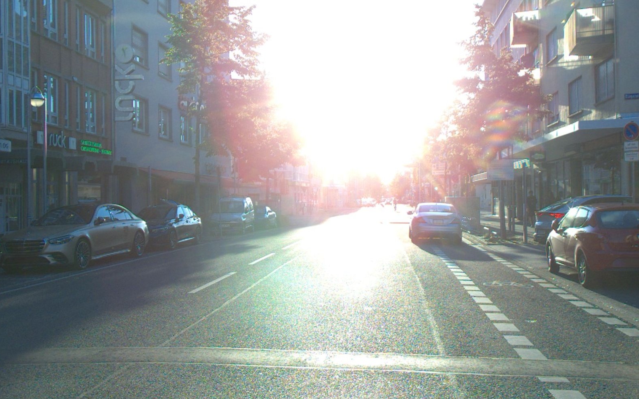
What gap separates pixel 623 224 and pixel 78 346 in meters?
9.06

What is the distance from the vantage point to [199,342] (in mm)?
7391

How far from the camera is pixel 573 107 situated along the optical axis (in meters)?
29.8

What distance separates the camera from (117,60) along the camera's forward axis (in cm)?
2741

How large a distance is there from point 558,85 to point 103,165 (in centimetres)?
2160

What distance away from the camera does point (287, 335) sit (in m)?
7.87

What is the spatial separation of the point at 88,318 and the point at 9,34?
43.1 ft

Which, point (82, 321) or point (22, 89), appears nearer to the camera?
point (82, 321)

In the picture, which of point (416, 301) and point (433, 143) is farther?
point (433, 143)

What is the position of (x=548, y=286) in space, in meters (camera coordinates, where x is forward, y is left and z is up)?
(12.82, -4.51, -1.63)

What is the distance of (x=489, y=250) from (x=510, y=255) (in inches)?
92.4

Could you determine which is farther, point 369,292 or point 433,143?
point 433,143

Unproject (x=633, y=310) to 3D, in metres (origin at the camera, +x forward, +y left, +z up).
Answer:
(9.91, -4.78, -1.61)

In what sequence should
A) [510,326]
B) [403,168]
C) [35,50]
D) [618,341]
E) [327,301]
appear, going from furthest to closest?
[403,168], [35,50], [327,301], [510,326], [618,341]

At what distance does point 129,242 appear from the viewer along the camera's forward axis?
703 inches

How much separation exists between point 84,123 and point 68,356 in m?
19.4

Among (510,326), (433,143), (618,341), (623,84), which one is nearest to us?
(618,341)

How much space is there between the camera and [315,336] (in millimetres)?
7599

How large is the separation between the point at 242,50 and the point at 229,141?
4.08 meters

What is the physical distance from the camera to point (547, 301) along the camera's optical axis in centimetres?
1088

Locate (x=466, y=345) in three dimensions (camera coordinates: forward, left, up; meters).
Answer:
(7.49, -1.69, -1.59)

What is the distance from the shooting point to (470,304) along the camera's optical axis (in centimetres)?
1044

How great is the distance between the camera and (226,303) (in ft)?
34.4
